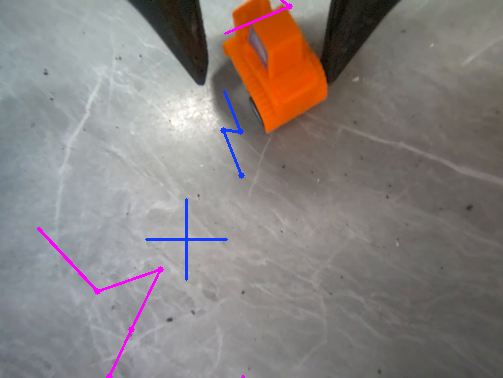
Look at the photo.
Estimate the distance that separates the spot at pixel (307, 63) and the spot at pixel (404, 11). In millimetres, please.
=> Approx. 62 millimetres.
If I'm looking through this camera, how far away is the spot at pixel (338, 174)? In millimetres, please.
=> Approx. 92 millimetres.
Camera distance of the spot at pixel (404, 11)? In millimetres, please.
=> Approx. 94 millimetres.
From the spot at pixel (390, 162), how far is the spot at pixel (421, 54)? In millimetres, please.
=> Approx. 49 millimetres.
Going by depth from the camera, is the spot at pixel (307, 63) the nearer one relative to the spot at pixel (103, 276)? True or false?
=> True.
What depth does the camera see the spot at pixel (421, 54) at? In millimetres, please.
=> Approx. 91 millimetres.
